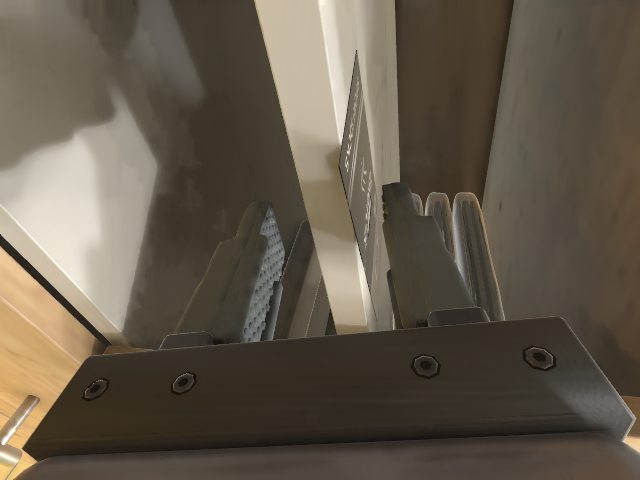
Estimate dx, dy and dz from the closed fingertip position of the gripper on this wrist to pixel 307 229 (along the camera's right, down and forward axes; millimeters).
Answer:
(-24, -8, 381)

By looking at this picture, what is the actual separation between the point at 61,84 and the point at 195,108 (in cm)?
11.7

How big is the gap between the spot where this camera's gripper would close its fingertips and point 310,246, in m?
0.357

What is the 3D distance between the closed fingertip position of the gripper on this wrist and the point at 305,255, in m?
0.343

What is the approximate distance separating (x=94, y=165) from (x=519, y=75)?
1.353 feet

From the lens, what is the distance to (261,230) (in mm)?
130

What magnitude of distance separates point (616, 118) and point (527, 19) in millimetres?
224

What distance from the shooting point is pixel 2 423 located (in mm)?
380

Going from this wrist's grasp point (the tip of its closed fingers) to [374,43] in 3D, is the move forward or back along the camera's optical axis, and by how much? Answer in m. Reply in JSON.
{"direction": "forward", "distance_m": 0.056}

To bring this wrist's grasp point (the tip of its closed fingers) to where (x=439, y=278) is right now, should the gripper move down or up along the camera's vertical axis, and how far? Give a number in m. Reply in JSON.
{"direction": "down", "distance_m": 0.018}

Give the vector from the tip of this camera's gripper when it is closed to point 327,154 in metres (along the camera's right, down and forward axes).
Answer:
(-0.002, -0.020, -0.035)

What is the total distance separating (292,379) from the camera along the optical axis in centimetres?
6.1

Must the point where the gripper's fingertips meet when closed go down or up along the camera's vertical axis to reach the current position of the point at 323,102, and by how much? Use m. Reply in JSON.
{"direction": "up", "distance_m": 0.033}

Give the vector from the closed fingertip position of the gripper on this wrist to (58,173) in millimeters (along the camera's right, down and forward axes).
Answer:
(-137, -25, 25)

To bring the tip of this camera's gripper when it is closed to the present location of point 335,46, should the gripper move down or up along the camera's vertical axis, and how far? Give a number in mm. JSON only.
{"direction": "up", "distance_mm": 50}

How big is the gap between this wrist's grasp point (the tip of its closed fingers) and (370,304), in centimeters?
6.3

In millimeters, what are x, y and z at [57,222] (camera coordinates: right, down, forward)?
(-133, -9, 177)

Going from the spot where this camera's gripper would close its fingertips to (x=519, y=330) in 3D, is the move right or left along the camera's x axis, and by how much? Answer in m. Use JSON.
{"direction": "right", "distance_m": 0.030}

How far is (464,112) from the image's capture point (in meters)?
0.496

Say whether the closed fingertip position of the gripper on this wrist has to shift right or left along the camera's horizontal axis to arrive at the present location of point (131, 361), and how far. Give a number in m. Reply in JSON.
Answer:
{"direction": "left", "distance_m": 0.043}
